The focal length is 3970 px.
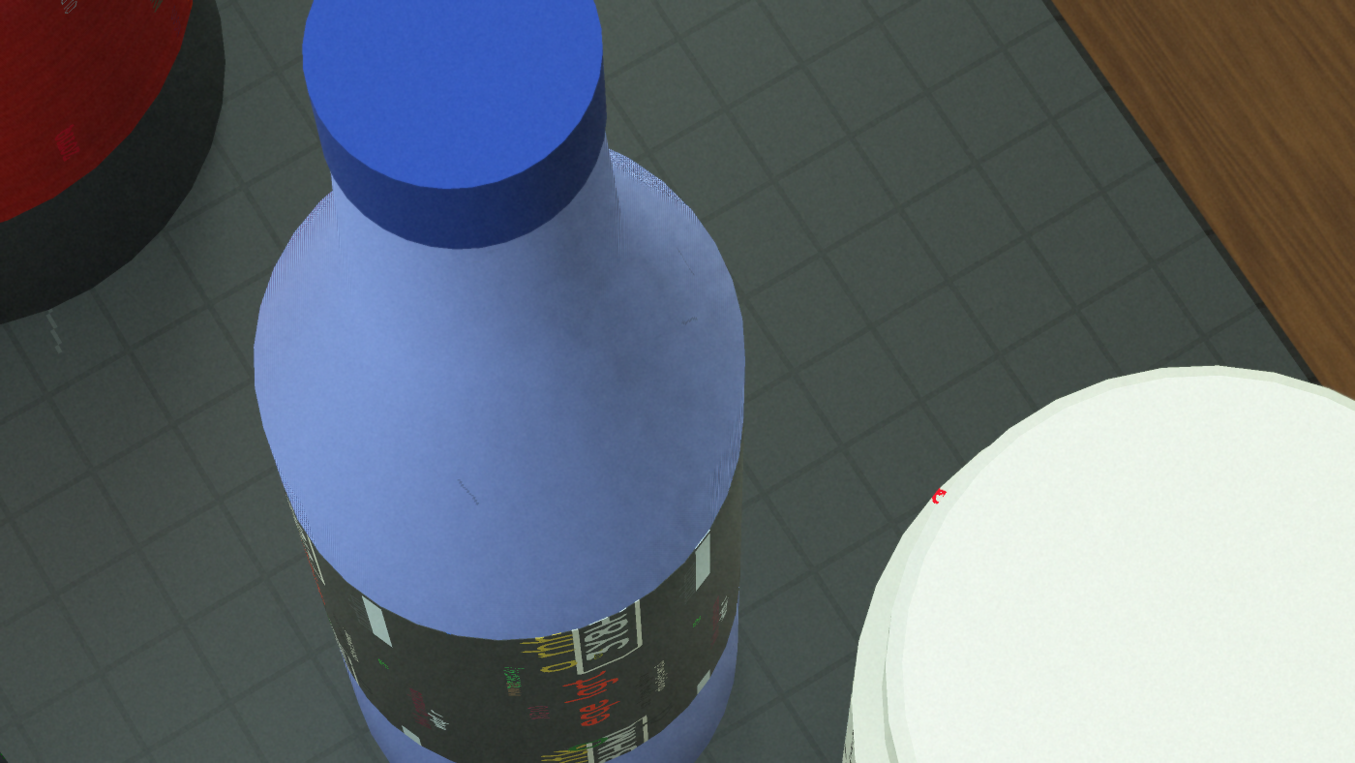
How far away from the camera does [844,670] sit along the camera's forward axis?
2.012ft

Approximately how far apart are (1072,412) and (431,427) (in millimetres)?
94

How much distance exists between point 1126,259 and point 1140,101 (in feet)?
3.185

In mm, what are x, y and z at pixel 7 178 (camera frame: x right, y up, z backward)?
(-98, 30, -582)

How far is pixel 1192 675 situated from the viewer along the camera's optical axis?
49.2 cm

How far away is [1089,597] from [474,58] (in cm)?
13.6

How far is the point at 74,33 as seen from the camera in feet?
1.833

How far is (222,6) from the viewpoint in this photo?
65.0cm

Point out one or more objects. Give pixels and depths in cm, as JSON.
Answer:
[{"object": "bottle", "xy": [505, 397], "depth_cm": 44.6}]

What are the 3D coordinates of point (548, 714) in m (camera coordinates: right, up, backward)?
(-0.017, -0.045, -0.534)

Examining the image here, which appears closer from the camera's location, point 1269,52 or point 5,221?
point 5,221

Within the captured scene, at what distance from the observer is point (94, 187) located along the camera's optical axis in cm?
60.3

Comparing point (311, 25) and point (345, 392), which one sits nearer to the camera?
point (311, 25)

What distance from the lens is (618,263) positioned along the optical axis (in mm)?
444

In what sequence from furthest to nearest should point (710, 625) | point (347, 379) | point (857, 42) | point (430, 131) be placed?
point (857, 42) → point (710, 625) → point (347, 379) → point (430, 131)

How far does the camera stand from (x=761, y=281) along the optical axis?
63.4cm

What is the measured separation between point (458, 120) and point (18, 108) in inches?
7.31

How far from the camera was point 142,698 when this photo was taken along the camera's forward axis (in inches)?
24.12
